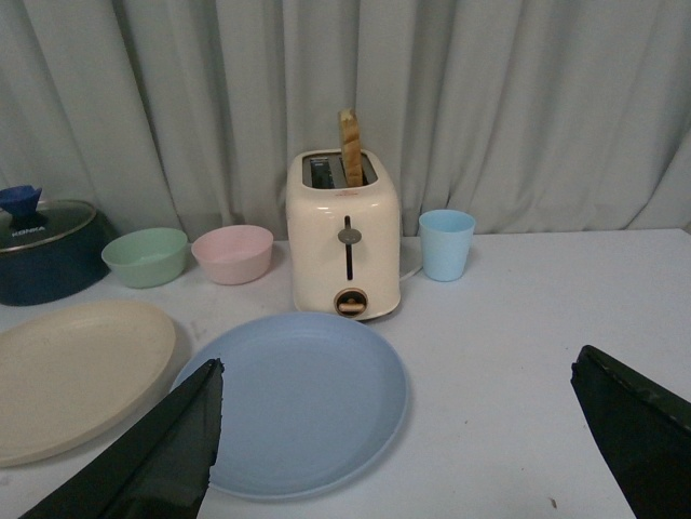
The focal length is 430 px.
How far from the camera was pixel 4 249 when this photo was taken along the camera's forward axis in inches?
21.18

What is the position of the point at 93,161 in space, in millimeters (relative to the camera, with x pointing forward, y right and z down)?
(633, -375, -153)

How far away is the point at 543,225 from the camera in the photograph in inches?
28.51

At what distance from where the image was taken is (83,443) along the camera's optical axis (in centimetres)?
39.1

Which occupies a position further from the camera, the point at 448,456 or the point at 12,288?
the point at 12,288

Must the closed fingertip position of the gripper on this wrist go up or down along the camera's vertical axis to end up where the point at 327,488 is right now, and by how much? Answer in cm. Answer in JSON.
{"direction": "down", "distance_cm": 15.1}

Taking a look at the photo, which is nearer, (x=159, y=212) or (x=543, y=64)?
(x=543, y=64)

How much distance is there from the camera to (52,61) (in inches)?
21.86

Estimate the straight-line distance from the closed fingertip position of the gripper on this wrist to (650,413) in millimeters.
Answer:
53

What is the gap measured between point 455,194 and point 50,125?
0.61 meters

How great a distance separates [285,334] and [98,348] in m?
0.22

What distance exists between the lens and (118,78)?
0.58 metres

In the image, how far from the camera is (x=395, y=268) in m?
0.52

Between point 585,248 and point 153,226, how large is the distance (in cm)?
70.9

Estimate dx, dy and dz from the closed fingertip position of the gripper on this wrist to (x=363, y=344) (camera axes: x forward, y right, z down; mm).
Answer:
(374, 11, 65)

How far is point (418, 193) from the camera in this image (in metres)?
0.69

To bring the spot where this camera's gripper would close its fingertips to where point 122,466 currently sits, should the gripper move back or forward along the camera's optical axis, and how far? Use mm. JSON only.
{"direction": "back", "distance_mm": 33}

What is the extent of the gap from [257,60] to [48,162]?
358mm

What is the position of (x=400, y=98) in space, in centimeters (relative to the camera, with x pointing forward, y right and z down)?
(58.3, 7.3, -22.6)

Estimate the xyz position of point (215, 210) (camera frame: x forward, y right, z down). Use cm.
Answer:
(71.6, -21.8, -9.1)

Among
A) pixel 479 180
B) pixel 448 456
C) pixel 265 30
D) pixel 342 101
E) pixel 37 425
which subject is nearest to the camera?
pixel 448 456

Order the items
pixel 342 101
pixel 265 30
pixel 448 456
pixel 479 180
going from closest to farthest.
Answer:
pixel 448 456, pixel 265 30, pixel 342 101, pixel 479 180

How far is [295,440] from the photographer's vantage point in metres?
0.39

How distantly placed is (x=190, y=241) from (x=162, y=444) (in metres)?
0.72

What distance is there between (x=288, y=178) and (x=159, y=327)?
239 mm

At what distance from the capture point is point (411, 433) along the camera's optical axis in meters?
0.40
